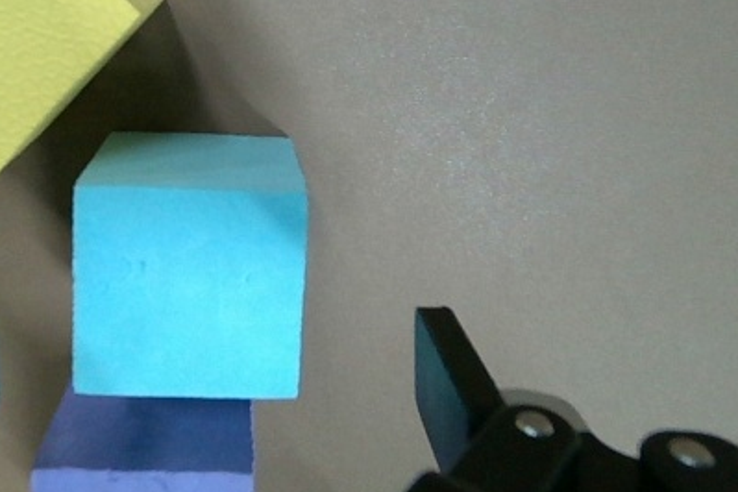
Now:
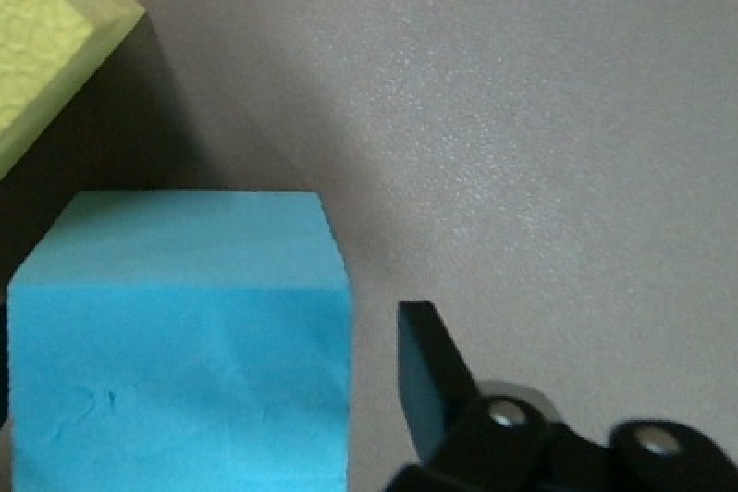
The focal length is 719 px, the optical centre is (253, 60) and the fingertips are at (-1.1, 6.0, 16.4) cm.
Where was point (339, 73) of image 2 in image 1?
[310, 48]
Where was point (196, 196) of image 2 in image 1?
[200, 137]
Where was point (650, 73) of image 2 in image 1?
[547, 54]
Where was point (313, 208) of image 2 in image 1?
[287, 147]
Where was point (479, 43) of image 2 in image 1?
[416, 28]
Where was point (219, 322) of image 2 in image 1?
[219, 216]
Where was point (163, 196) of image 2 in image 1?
[175, 136]
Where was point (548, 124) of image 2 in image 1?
[466, 91]
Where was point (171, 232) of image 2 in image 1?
[181, 158]
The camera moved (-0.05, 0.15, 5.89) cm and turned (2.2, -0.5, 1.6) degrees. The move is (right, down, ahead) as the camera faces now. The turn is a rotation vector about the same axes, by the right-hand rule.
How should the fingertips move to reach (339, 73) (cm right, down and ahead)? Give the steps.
Same point in image 1: (310, 48)
Lens distortion: small
Without the rotation = (310, 48) rotated by (-2.2, 0.5, -1.6) degrees = (316, 74)
Disparity in x = 316 − 339 = -23 px
Pixels from centre = 316 − 253 = 63 px
Depth = (focal length × move right − pixels from centre × move ahead) / disparity = (719 × (-0.05) − 63 × 5.89) / (-23) = (-35.95 − 371.07) / (-23) = -407.02 / (-23) = 17.7 cm
Right of the camera = (x − centre x) × depth / focal length = (339 − 253) × 17.7 / 719 = 2.1 cm
Down from the camera = (y − centre y) × depth / focal length = (73 − 60) × 17.7 / 719 = 0.3 cm
Offset = (right, down, depth) − fingertips = (2.1, 0.3, 17.7) − (-1.1, 6.0, 16.4) = (3.2, -5.7, 1.3) cm
Is that point where the fingertips would close? no
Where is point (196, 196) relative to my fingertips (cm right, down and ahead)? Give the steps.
Same point in image 1: (200, 137)
Lens distortion: small
Without the rotation = (200, 137) rotated by (-2.2, 0.5, -1.6) degrees = (209, 166)
Disparity in y = 166 − 196 = -30 px
Pixels from centre = 166 − 60 = 106 px
Depth = (focal length × move down − pixels from centre × move ahead) / disparity = (719 × 0.15 − 106 × 5.89) / (-30) = (107.85 − 624.34) / (-30) = -516.49 / (-30) = 17.2 cm
Right of the camera = (x − centre x) × depth / focal length = (196 − 253) × 17.2 / 719 = -1.4 cm
Down from the camera = (y − centre y) × depth / focal length = (196 − 60) × 17.2 / 719 = 3.3 cm
Offset = (right, down, depth) − fingertips = (-1.4, 3.3, 17.2) − (-1.1, 6.0, 16.4) = (-0.3, -2.7, 0.8) cm
Is that point where the fingertips would close? no
